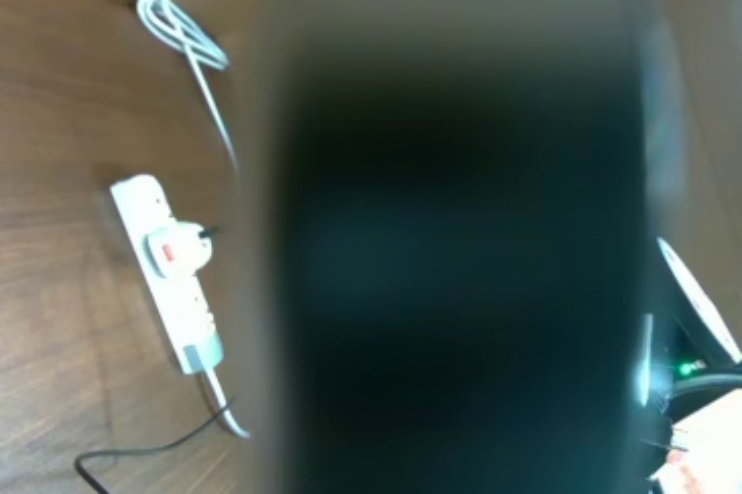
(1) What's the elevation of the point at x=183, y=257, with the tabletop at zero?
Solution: The point at x=183, y=257 is 51 millimeters above the tabletop.
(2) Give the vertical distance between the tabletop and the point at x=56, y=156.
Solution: Relative to the tabletop, the height of the point at x=56, y=156 is 0 millimeters.
